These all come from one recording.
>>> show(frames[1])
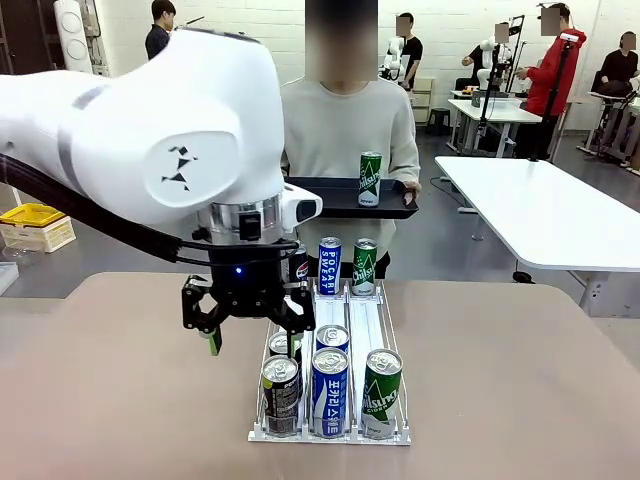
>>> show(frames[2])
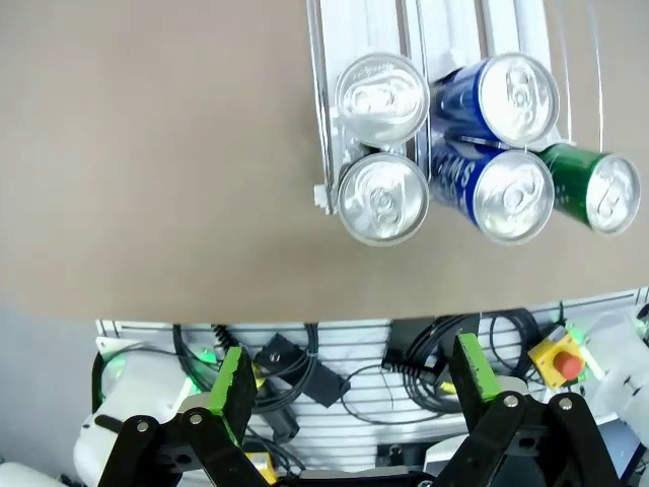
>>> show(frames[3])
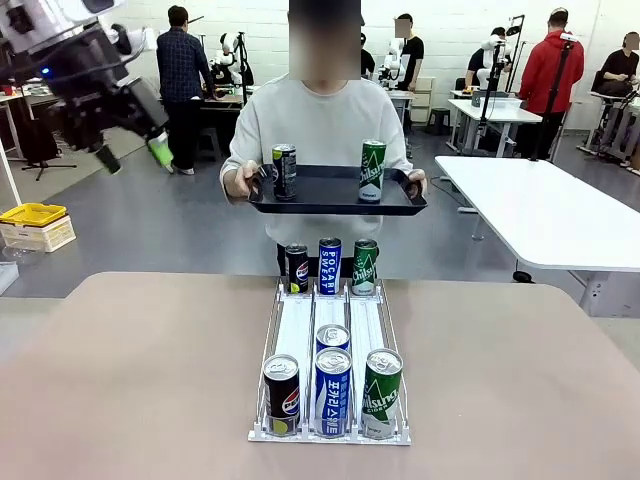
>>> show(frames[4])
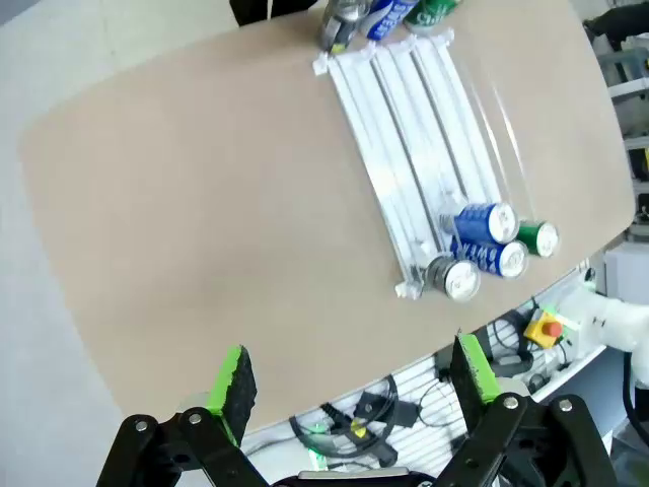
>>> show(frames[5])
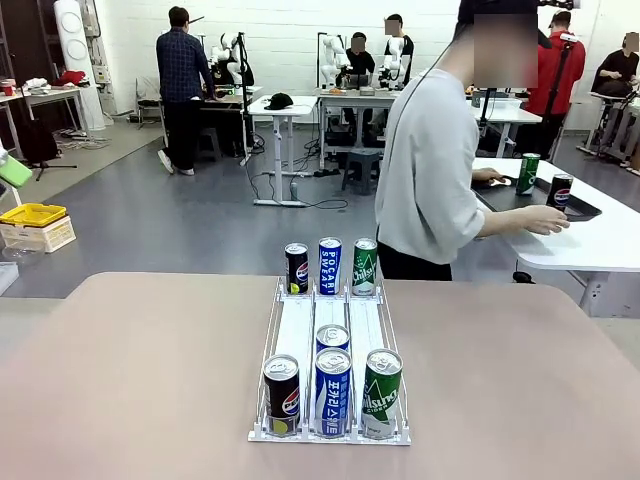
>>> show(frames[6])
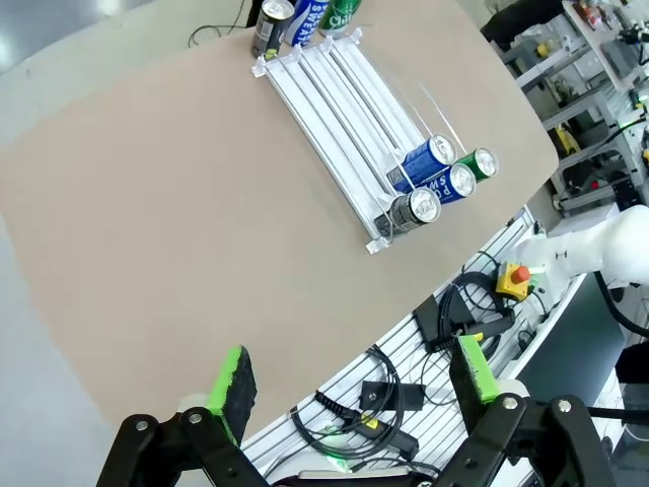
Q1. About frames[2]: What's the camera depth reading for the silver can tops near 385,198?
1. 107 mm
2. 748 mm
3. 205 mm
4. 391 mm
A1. 3

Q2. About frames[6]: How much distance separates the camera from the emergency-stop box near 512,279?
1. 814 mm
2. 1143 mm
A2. 1

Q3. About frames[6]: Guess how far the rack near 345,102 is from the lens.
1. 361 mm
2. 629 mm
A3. 2

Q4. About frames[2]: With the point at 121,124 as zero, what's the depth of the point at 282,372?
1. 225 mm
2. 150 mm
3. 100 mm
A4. 1

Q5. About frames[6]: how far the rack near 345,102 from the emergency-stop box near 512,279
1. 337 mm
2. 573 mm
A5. 2

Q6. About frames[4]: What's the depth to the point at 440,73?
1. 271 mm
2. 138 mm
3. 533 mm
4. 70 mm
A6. 3

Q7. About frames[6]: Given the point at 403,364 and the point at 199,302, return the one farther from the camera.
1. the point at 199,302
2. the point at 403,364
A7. 2

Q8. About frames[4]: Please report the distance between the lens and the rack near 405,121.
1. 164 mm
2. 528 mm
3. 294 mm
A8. 2

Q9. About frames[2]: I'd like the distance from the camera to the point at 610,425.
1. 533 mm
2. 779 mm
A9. 1

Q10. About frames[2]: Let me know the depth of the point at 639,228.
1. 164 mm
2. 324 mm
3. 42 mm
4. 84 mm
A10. 2

